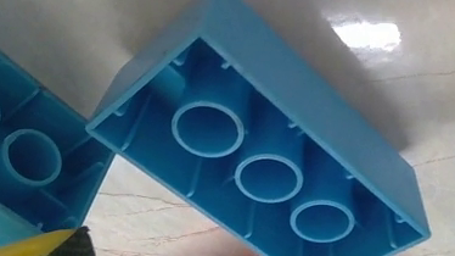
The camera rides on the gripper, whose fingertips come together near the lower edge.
The blue lego at pixel column 224, row 134 lies to the gripper's left.
For the fingertips to be even with the blue lego at pixel column 224, row 134, the arm must advance 0.9 cm.
The gripper, to aim squarely at the blue lego at pixel column 224, row 134, must move in the image up.
